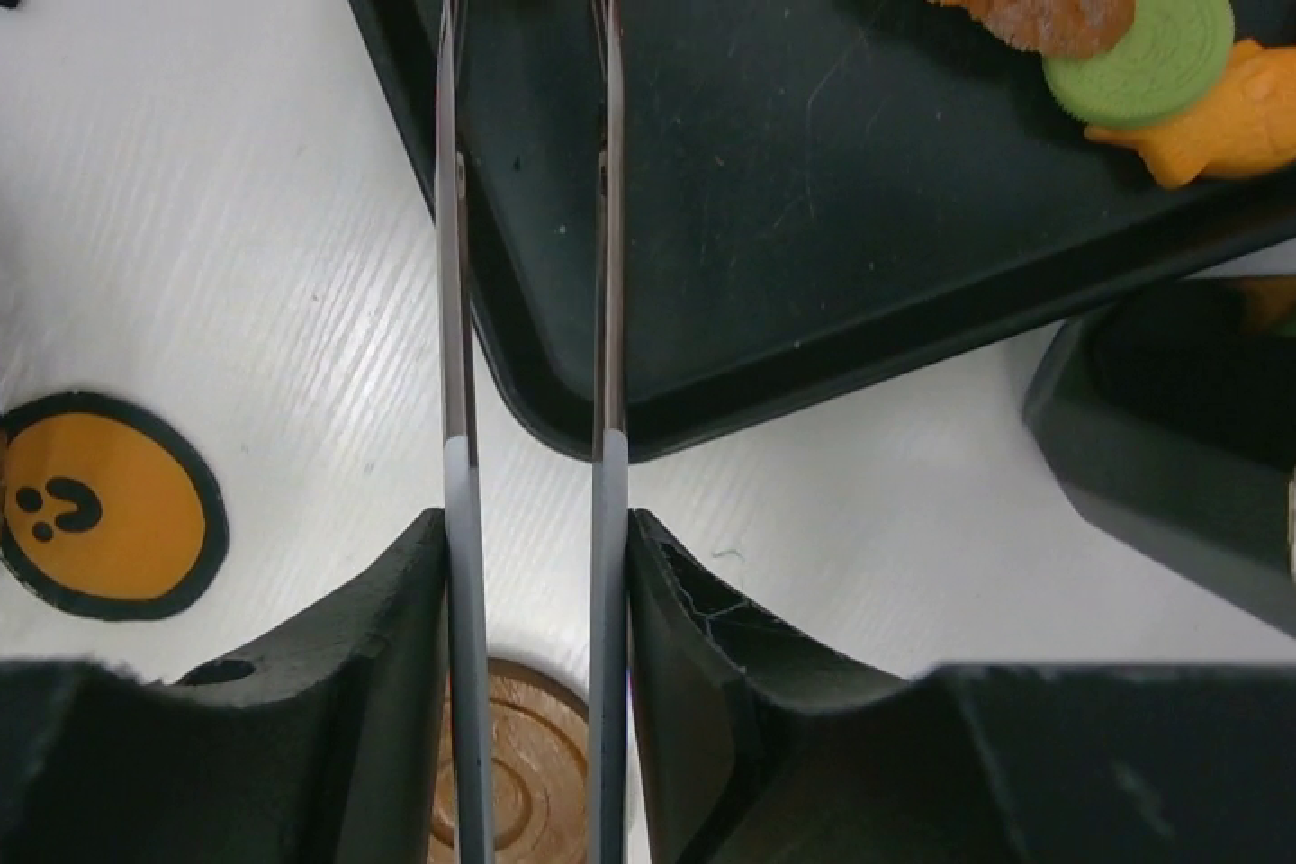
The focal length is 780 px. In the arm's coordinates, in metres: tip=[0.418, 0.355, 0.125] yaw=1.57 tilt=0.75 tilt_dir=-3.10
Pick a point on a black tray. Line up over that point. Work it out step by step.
Black tray: pixel (884, 215)
Going straight down, the gripper lands at: (552, 449)
Gap right in the picture ≈ 0.102 m
Gap up in the picture ≈ 0.071 m
Picture right, in the arm's axes = (cos(yaw), sin(yaw)) = (cos(1.57), sin(1.57)) = (0.001, 1.000)
Picture up, in the arm's axes = (-sin(yaw), cos(yaw)) = (-1.000, 0.001)
Move = gap right × picture right + gap up × picture up = 0.102 × (0.001, 1.000) + 0.071 × (-1.000, 0.001) = (-0.071, 0.102) m
Target = tip + move = (0.418, 0.355) + (-0.071, 0.102) = (0.347, 0.457) m
Length of the move = √((-0.071)² + 0.102²) = 0.124 m
Lined up before moving (within 0.02 m)? 0.124 ≥ 0.02, so no
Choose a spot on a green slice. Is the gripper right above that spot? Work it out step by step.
Green slice: pixel (1124, 89)
Going straight down, the gripper lands at: (552, 449)
Gap right in the picture ≈ 0.159 m
Gap up in the picture ≈ 0.102 m
Picture right, in the arm's axes = (cos(yaw), sin(yaw)) = (cos(1.57), sin(1.57)) = (0.001, 1.000)
Picture up, in the arm's axes = (-sin(yaw), cos(yaw)) = (-1.000, 0.001)
Move = gap right × picture right + gap up × picture up = 0.159 × (0.001, 1.000) + 0.102 × (-1.000, 0.001) = (-0.102, 0.159) m
Target = tip + move = (0.418, 0.355) + (-0.102, 0.159) = (0.316, 0.514) m
Length of the move = √((-0.102)² + 0.159²) = 0.189 m
Lined up (within 0.02 m)? 0.189 ≥ 0.02, so no
